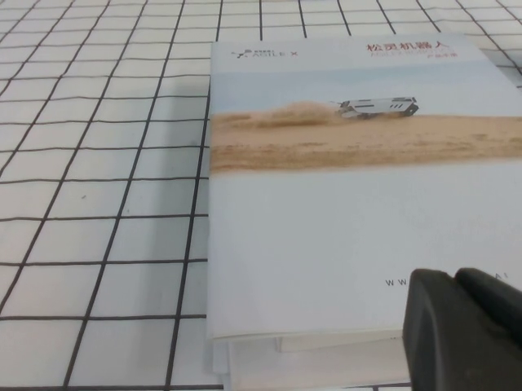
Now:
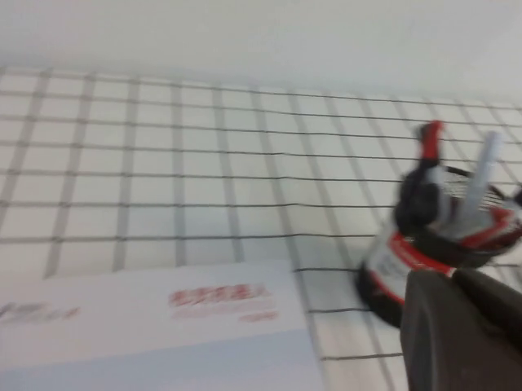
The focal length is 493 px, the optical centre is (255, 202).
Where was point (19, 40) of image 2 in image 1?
out of view
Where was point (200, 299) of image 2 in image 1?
[389, 48]
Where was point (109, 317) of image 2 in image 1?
[320, 55]
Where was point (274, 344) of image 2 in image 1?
[457, 66]
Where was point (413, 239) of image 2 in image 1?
out of view
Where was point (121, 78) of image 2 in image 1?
out of view
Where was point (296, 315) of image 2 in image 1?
[474, 54]
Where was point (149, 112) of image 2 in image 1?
out of view
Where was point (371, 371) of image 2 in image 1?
out of view
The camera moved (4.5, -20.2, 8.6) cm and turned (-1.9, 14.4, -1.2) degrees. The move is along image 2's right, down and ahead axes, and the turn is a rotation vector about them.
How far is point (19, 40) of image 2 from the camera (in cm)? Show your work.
In image 1: out of view, so can't triangulate
Depth ≈ 55.1 cm
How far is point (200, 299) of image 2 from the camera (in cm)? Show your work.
In image 1: (389, 48)
Lens distortion: small
Without the rotation = (389, 48) rotated by (1.9, -14.4, 1.2) degrees = (266, 37)
Shift in y = 37 - 299 = -262 px
Pixels from centre = 37 - 202 = -165 px
Depth = (focal length · move down - pixels from centre · move ahead) / shift = (493 · (-20.2) - (-165) · 8.6) / (-262) = (-9958.6 - (-1419)) / (-262) = -8539.6 / (-262) = 32.6 cm
